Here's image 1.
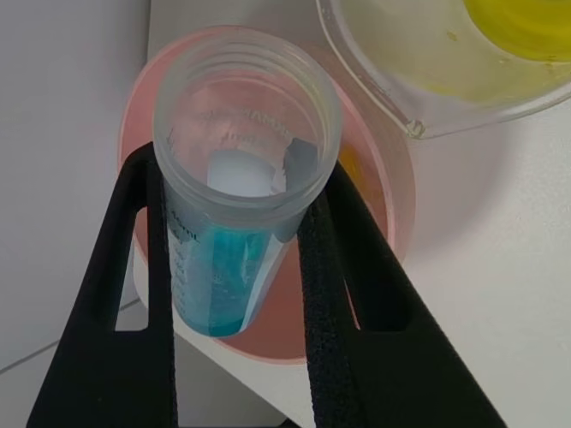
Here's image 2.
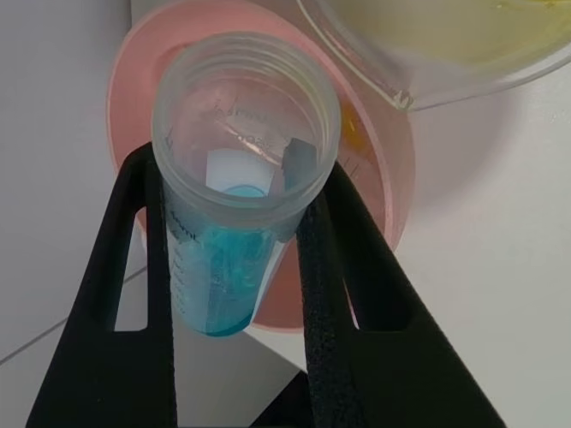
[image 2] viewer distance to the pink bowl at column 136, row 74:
25.1 cm
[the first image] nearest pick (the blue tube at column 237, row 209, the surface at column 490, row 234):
the blue tube at column 237, row 209
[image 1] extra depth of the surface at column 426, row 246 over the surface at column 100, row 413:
21.6 cm
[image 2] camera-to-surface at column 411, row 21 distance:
24.1 cm
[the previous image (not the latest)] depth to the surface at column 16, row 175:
29.8 cm
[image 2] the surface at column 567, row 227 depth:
24.4 cm
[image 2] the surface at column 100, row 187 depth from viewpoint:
36.4 cm
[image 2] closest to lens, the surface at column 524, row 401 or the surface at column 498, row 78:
the surface at column 498, row 78
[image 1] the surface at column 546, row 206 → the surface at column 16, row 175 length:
26.5 cm
